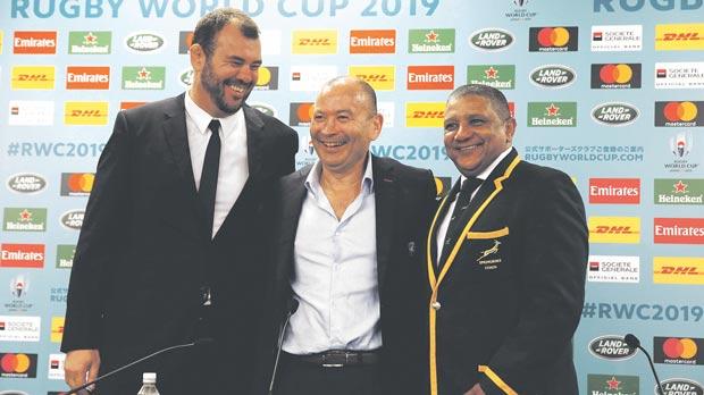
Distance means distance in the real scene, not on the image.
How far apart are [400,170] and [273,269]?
61 cm

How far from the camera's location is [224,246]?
3.19 metres

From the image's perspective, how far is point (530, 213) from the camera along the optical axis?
9.20 feet

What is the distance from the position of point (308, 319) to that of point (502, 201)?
2.59 feet

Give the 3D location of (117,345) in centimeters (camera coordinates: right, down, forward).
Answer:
(-85, 54, 314)

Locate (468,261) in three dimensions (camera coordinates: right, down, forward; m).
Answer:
(0.38, 0.21, 2.86)

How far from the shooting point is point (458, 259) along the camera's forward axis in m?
2.88

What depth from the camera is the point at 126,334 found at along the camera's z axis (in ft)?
10.3

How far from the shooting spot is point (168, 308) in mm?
3135

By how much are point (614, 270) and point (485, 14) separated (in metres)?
1.72

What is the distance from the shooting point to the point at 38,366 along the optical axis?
5.51 meters

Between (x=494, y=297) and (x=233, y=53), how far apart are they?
4.58ft

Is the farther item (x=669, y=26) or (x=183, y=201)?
(x=669, y=26)

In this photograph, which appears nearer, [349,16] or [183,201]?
[183,201]

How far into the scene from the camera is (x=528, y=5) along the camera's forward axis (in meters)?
5.21

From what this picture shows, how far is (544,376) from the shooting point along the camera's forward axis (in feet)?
9.08

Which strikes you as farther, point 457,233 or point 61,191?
point 61,191

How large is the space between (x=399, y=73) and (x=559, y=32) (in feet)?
3.23

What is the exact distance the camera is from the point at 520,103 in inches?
204

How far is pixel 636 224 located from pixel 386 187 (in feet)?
7.79

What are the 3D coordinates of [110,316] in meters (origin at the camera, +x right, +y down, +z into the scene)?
(-0.89, 0.44, 3.18)
